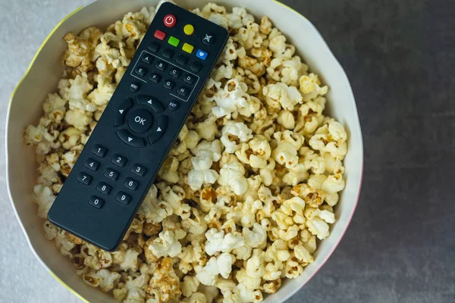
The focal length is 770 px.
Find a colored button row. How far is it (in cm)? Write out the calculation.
Location: (184, 47)
Edge pixels: (155, 32), (206, 57)
Span in pixels = √((206 − 155)² + (57 − 32)²) = 57 px
True span ≈ 3.2 cm
Distance from the camera = focal length × true span / span in pixels = 770 × 3.2 / 57 = 43.2 cm
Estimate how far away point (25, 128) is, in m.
0.43
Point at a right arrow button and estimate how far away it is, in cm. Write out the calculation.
Location: (158, 129)
Edge pixels: (151, 143), (165, 116)
Span in pixels = √((165 − 151)² + (143 − 116)²) = 30 px
True span ≈ 1.7 cm
Distance from the camera = focal length × true span / span in pixels = 770 × 1.7 / 30 = 43.6 cm
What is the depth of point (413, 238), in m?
0.52
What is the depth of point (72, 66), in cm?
43.4
